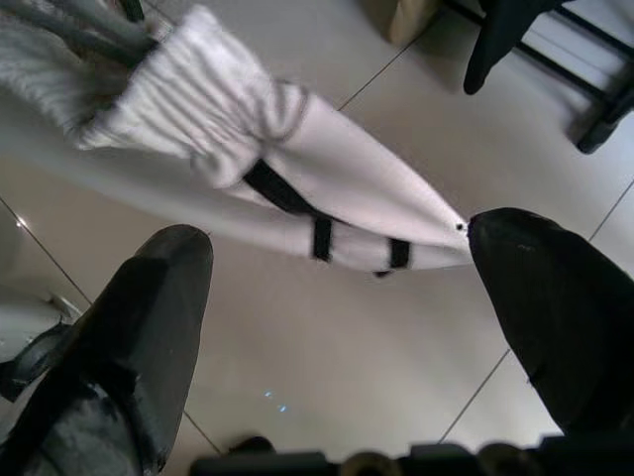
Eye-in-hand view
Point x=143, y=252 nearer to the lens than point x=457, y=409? Yes.
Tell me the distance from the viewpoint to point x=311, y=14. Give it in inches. 36.0 inches from the camera.
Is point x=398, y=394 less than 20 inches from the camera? No.
